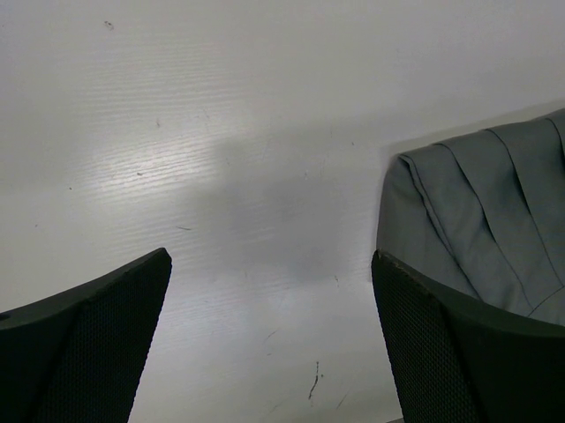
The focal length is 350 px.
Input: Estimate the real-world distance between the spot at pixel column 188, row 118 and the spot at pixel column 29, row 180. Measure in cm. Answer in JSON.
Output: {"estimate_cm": 13.2}
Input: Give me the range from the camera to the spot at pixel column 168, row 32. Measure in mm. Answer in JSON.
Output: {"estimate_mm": 269}
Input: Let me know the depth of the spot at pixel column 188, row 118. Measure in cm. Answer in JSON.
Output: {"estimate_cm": 28.1}
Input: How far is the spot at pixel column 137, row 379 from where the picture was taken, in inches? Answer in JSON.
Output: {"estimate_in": 4.6}
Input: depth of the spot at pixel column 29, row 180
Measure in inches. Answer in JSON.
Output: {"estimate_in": 10.5}
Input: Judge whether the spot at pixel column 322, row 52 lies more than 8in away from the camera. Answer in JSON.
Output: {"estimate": true}
